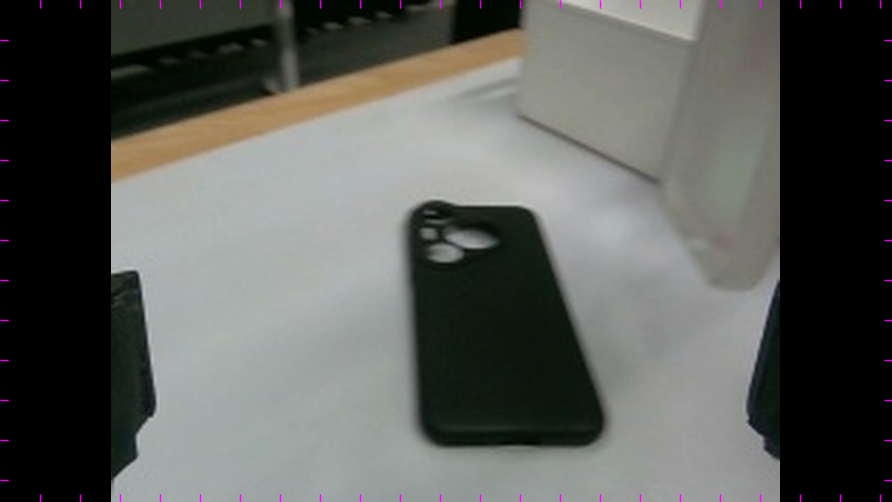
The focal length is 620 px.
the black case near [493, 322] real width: 7.5 cm.
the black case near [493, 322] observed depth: 28.7 cm.
